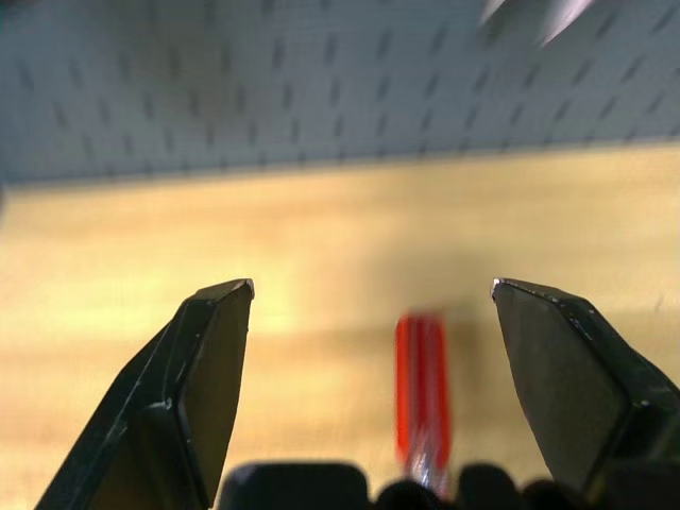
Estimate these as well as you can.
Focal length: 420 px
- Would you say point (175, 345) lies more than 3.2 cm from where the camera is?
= yes
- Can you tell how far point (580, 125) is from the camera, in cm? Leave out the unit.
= 24.0
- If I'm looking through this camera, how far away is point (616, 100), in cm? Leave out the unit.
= 22.6
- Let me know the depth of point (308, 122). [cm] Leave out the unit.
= 23.8
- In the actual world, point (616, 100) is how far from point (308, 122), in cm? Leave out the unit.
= 17.0
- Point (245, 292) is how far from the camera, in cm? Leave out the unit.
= 9.7
